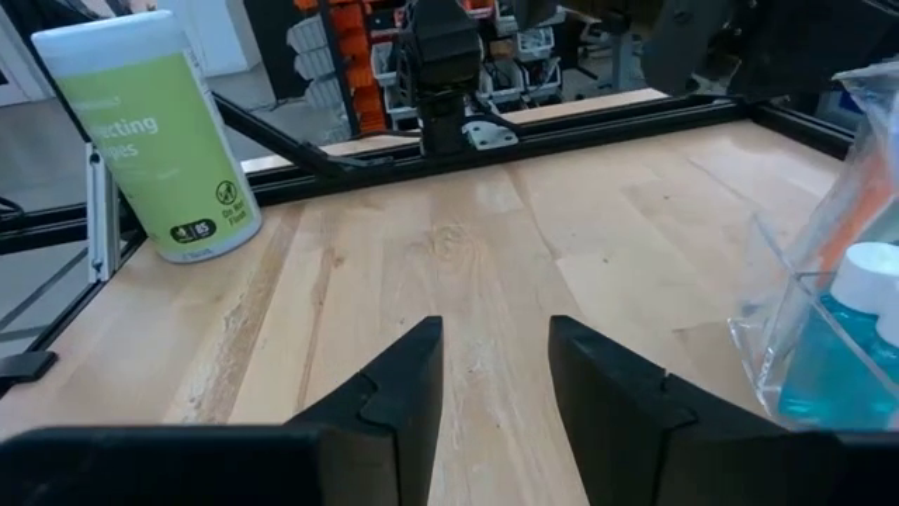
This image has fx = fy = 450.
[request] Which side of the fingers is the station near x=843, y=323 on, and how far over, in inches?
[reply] 5.6 to the right
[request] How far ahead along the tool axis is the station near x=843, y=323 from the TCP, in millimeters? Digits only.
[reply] 59
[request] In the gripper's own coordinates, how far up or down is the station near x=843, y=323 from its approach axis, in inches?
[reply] 1.2 down
